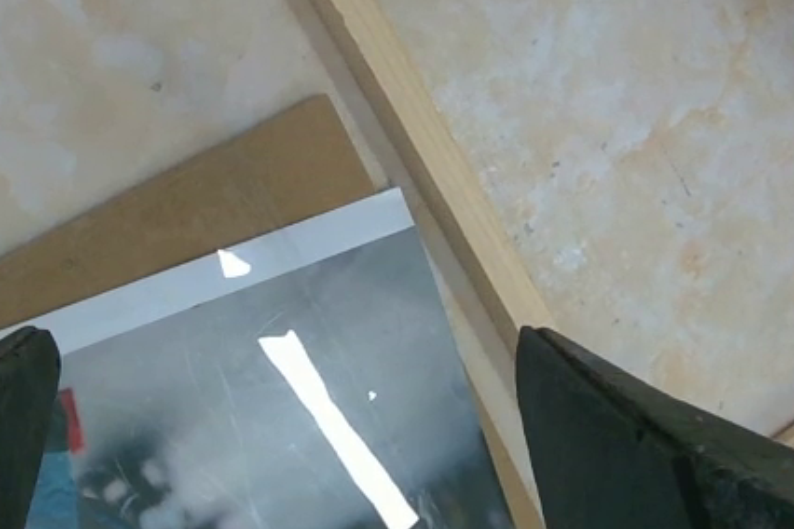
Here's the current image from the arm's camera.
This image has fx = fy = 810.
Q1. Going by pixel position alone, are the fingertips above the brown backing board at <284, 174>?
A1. No.

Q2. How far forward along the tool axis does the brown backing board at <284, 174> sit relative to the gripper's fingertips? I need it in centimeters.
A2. Around 13.1 cm forward.

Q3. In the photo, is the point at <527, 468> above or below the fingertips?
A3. In the photo, the point at <527, 468> is below the fingertips.

